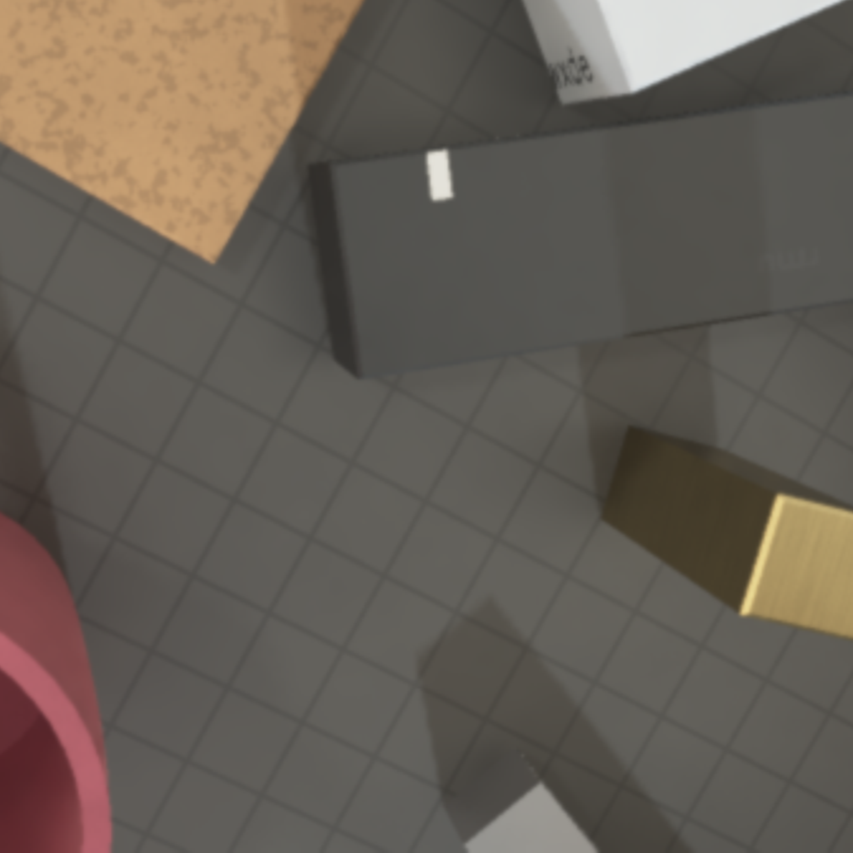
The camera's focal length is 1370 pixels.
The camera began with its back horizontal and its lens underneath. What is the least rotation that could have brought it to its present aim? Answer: about 16 deg
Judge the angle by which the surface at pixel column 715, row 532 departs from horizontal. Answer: about 90 deg
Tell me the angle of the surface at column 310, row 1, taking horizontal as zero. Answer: about 0 deg
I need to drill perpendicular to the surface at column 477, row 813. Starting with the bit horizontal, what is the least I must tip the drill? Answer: about 1 deg
